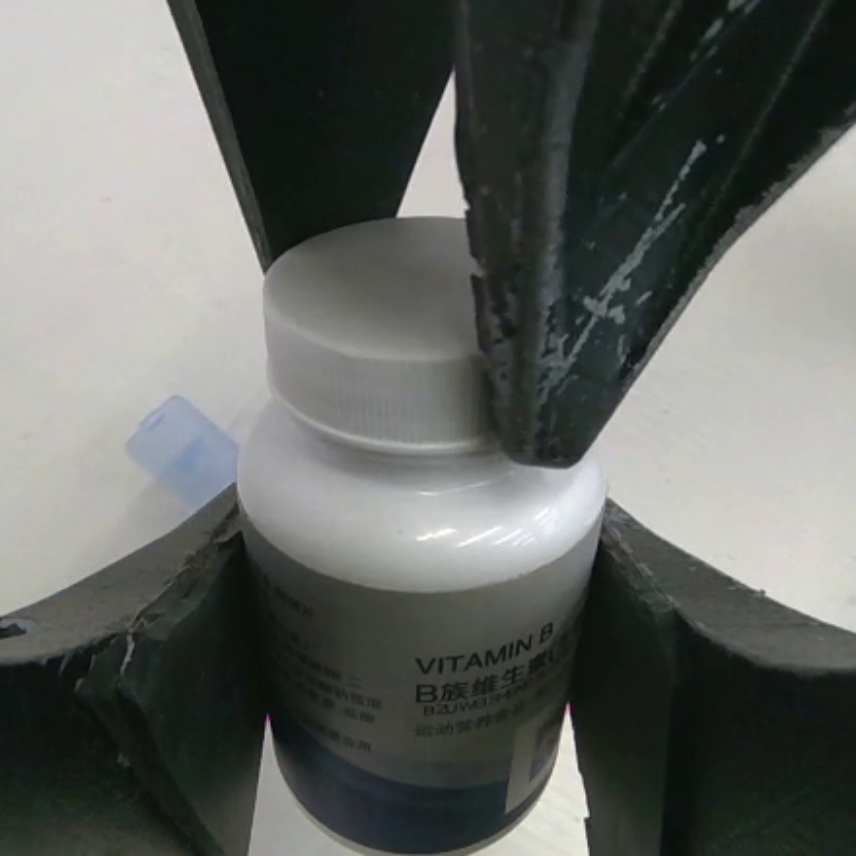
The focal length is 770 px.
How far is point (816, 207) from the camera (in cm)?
39.4
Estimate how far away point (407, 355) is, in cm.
7.7
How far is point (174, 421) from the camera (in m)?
0.31
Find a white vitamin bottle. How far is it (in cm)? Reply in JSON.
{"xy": [417, 586], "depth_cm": 8.4}
